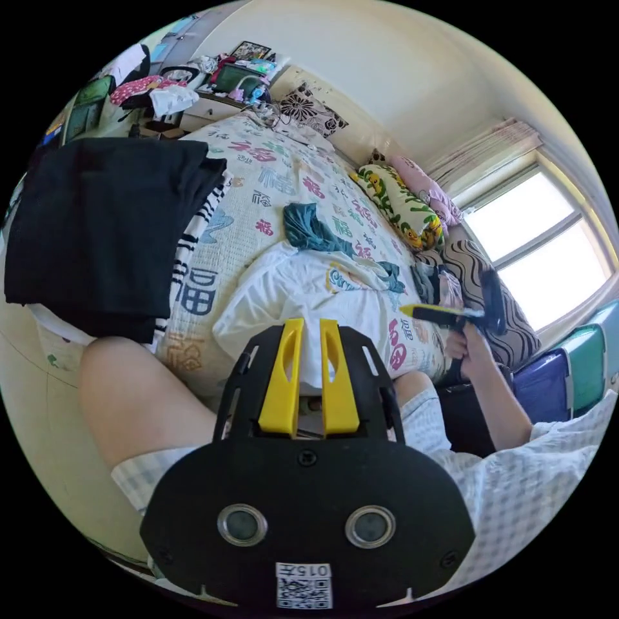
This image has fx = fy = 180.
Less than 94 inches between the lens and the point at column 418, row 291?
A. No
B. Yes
B
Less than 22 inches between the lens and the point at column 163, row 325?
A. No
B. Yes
B
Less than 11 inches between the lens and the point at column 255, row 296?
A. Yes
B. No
B
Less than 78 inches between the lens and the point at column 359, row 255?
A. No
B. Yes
B
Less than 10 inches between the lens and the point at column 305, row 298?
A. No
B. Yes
A
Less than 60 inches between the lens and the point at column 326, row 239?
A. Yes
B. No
A
